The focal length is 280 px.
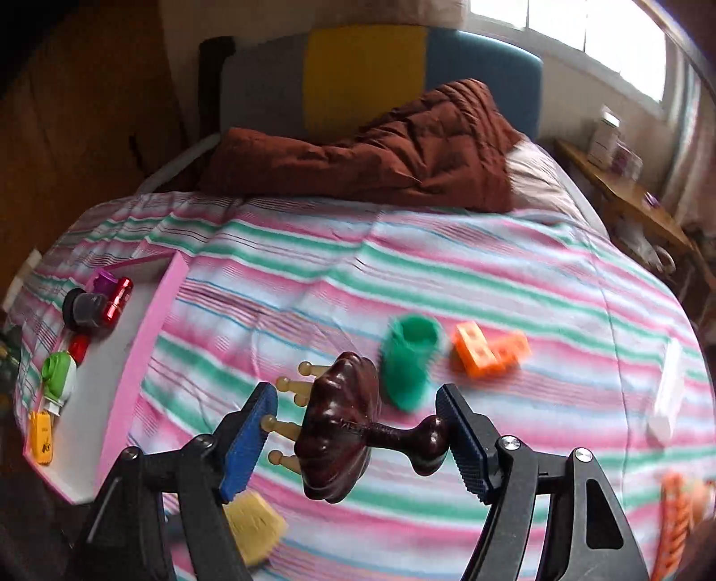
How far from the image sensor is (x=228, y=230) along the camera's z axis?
323mm

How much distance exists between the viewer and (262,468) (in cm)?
16.7

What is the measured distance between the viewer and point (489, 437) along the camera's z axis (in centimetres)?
7.8

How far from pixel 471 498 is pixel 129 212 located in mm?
734

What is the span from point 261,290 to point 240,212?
0.513ft

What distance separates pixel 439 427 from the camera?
9.0cm

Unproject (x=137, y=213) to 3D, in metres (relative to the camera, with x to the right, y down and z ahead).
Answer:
(-0.461, -0.208, 0.417)

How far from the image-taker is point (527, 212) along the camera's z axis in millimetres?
356

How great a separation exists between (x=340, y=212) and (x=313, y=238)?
6.2 cm

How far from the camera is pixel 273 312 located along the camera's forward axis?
0.820ft

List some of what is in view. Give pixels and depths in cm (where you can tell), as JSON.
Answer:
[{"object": "dark brown wooden massager", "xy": [341, 430], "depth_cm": 8.3}, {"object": "pink-rimmed white tray", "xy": [149, 352], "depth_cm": 21.1}, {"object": "brown quilt", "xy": [381, 151], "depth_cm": 32.5}, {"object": "orange block", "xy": [487, 347], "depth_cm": 20.5}, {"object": "red flashlight", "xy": [118, 301]}, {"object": "green stand", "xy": [409, 362], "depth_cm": 18.3}]

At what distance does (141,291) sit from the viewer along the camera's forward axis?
10.64 inches

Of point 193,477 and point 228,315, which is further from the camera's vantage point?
point 228,315

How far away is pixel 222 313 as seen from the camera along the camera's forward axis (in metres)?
0.25

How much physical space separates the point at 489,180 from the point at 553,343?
0.25 meters

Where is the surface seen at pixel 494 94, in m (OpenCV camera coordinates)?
(0.404, -0.635, 0.537)

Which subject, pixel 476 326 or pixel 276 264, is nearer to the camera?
pixel 476 326

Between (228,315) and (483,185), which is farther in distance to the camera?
(483,185)
